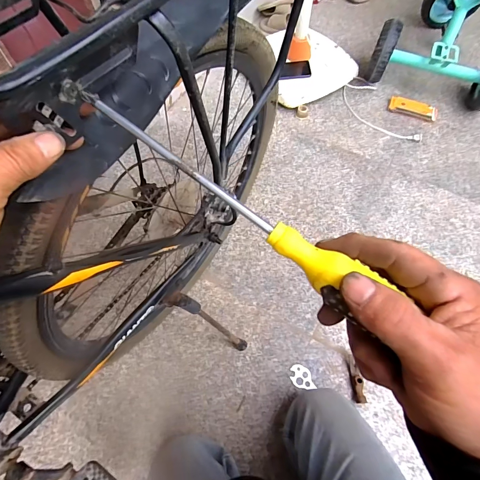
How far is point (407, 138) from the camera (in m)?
1.123
